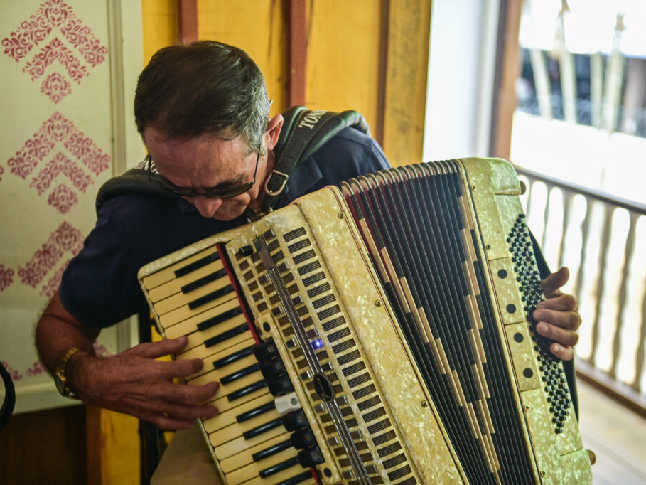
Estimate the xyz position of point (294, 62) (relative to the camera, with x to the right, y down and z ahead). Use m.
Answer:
(-0.09, -0.59, 2.09)

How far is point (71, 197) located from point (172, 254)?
81cm

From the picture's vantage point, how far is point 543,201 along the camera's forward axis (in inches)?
217

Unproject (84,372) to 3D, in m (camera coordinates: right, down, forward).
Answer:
(-0.50, 0.27, 1.34)

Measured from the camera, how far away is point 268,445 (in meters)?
1.18

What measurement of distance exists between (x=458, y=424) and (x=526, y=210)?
8.33 feet

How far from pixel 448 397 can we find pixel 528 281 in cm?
29

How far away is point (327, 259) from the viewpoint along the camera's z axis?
1.10 meters

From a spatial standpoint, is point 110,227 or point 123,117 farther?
point 123,117

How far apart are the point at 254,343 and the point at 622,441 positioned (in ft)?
6.78

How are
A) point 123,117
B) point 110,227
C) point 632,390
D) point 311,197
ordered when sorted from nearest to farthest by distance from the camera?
1. point 311,197
2. point 110,227
3. point 123,117
4. point 632,390

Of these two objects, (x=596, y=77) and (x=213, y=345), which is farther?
(x=596, y=77)

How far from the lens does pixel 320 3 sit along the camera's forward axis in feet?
6.96

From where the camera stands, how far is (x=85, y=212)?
6.32 feet

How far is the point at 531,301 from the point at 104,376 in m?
0.88

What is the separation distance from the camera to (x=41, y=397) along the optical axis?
1.97m

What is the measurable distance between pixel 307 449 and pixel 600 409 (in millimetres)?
2171

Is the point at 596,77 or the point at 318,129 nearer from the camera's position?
the point at 318,129

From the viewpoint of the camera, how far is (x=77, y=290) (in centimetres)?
150

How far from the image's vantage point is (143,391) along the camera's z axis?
50.4 inches

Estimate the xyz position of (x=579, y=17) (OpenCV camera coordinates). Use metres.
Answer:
(3.32, -2.91, 8.23)

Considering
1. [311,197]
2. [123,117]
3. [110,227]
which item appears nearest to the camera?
[311,197]

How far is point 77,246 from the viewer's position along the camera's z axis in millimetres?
1928
